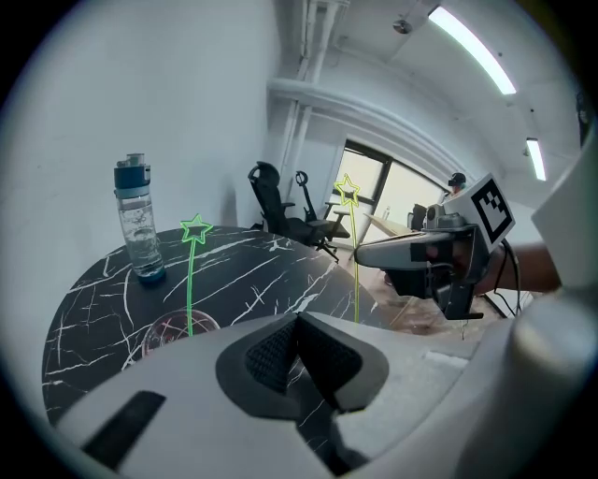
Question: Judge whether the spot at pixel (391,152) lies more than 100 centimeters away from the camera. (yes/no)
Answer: yes

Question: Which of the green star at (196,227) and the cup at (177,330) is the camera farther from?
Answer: the green star

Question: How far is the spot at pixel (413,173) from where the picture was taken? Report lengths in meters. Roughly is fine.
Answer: 2.14 meters

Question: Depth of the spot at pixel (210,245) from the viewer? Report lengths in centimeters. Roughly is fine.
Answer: 42 centimeters

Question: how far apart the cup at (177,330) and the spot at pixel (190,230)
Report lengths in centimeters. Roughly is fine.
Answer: 40 centimeters

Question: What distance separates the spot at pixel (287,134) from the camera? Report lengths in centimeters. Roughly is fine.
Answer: 159 centimeters

